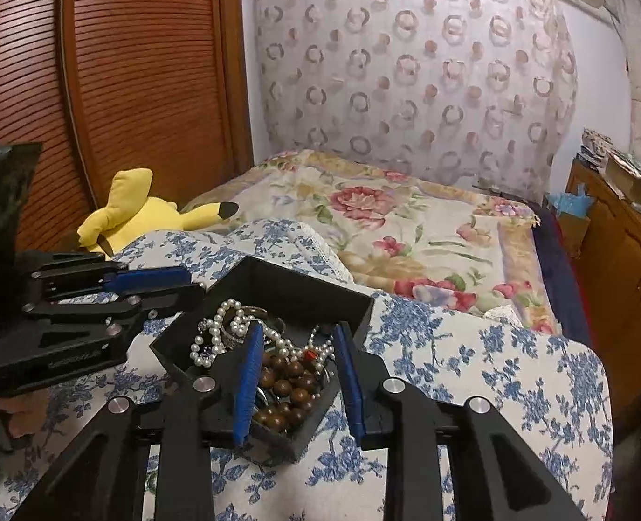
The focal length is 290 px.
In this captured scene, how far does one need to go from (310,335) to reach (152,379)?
156 mm

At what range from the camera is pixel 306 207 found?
1.04 metres

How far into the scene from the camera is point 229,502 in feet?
0.46

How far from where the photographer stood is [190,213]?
68.4 cm

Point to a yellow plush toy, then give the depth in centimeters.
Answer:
[137, 215], 59.4 centimeters

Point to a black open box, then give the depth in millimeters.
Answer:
(300, 285), 249 millimeters

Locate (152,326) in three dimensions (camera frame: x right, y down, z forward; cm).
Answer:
(-17.8, 7.2, 26.4)

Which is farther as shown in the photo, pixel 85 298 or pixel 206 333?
pixel 85 298

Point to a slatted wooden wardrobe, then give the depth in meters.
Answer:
[113, 84], 0.595 meters

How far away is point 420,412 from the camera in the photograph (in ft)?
0.23

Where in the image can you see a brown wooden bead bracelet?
(291, 387)

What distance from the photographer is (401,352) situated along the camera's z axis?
0.25 m

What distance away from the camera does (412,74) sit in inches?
60.18

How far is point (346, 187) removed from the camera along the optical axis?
1.21 m

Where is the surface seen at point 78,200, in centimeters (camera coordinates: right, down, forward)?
(-75.2, -19.0, 64.6)

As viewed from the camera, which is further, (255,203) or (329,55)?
(329,55)

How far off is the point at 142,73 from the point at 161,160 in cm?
34.7

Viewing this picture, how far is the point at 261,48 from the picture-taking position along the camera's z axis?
172.0cm

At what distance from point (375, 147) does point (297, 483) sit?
2062mm

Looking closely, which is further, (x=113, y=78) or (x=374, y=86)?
(x=374, y=86)

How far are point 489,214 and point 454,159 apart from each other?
91.8 cm
